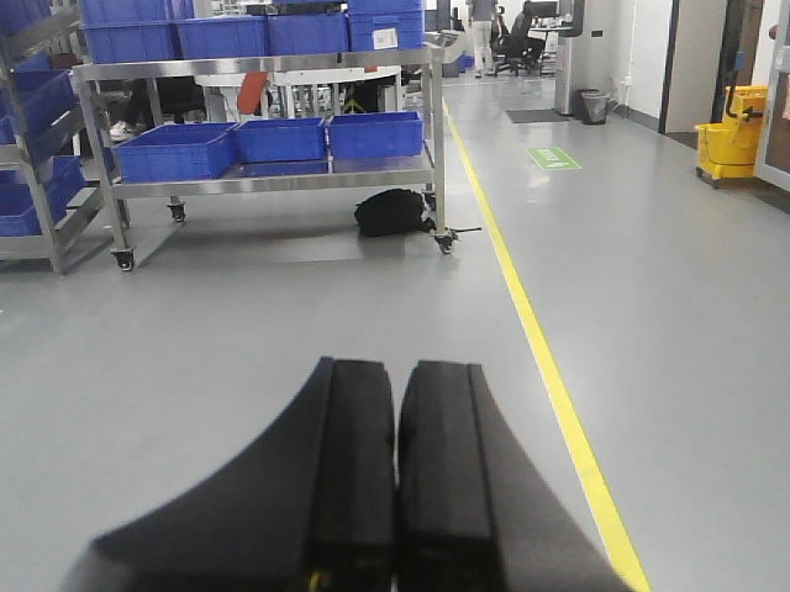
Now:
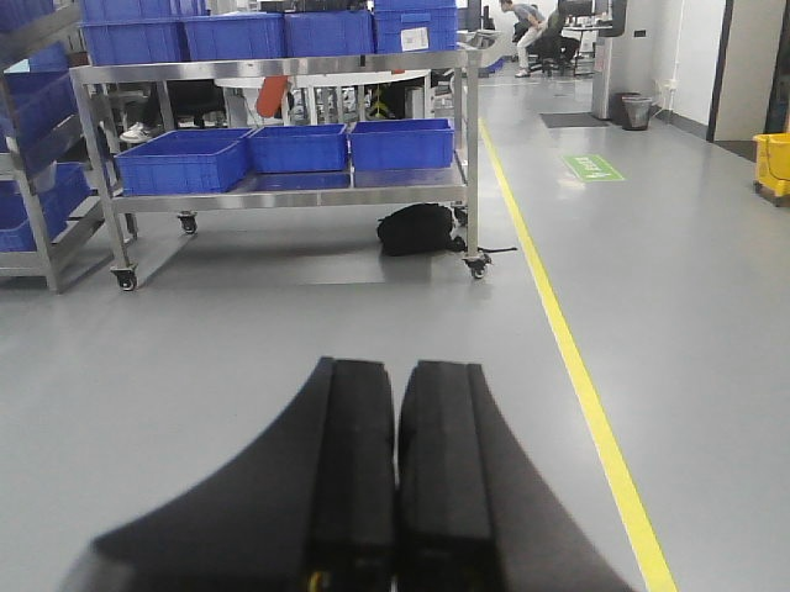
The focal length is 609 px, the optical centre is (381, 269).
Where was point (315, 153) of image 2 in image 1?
[296, 143]
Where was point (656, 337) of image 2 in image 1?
[599, 296]
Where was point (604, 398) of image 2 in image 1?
[551, 344]
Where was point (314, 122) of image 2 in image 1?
[292, 117]
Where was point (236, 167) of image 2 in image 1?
[225, 156]
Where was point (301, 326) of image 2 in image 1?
[288, 296]
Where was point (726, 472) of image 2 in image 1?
[648, 395]
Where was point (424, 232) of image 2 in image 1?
[397, 215]
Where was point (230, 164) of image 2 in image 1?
[219, 153]
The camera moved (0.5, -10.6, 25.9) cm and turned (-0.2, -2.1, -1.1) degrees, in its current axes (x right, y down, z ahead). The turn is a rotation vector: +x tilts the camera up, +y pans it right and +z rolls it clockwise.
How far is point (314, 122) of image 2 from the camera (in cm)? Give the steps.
Match in image 1: (292, 117)
Lens distortion: small
Corrected for the turn = (292, 117) rotated by (0.2, 2.1, 1.1) degrees = (318, 114)
Disparity in y = 114 − 122 = -8 px, too small to triangulate
Depth by eye ≈ 398.2 cm
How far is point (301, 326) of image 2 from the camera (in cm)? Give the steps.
Match in image 1: (288, 296)
Lens distortion: small
Corrected for the turn = (288, 296) rotated by (0.2, 2.1, 1.1) degrees = (310, 292)
Disparity in y = 292 − 326 = -34 px
Pixels from centre = 292 − 269 = 23 px
Depth = (focal length × move down − pixels from centre × move ahead) ÷ disparity = (609 × (-10.6) − 23 × 25.9) ÷ (-34) = (-6455.4 − 595.7) ÷ (-34) = -7051.1 ÷ (-34) = 207.4 cm
